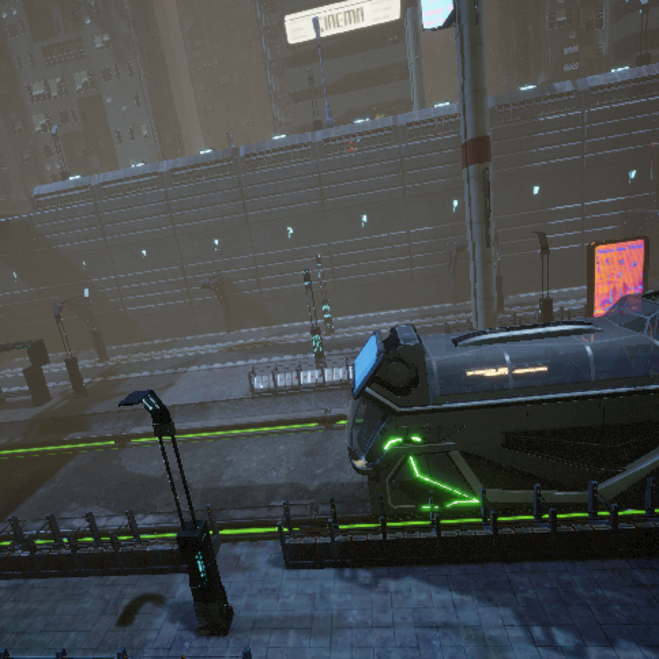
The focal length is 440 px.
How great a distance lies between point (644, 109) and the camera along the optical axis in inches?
1193

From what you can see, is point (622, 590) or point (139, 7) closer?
point (622, 590)

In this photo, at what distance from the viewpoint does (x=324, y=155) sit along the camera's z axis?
3234 centimetres

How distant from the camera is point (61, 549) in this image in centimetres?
1127

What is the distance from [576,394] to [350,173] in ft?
84.3

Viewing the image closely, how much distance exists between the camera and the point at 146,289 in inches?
1389

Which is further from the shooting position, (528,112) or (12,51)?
(12,51)

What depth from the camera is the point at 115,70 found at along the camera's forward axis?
1740 inches

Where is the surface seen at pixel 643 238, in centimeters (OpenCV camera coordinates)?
(1385, -401, 2047)

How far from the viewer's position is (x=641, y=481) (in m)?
10.9

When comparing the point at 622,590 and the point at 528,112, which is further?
the point at 528,112

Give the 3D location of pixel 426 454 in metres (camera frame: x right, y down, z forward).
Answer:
(2.45, 3.20, 11.32)

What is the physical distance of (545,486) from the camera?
36.8 feet

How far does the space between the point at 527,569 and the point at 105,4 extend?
56816mm

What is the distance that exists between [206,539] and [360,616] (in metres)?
3.57

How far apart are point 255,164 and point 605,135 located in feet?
79.4

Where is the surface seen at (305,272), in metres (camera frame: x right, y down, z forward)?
(-1.26, -2.80, 21.70)

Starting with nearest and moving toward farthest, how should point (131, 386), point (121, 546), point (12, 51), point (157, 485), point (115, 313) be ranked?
1. point (121, 546)
2. point (157, 485)
3. point (131, 386)
4. point (115, 313)
5. point (12, 51)

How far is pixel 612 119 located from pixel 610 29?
52.7 ft

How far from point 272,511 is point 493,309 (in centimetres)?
1414

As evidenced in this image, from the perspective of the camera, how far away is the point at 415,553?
10.1m

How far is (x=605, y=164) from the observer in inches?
1232

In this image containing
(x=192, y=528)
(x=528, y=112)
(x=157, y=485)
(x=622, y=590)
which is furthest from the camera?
(x=528, y=112)
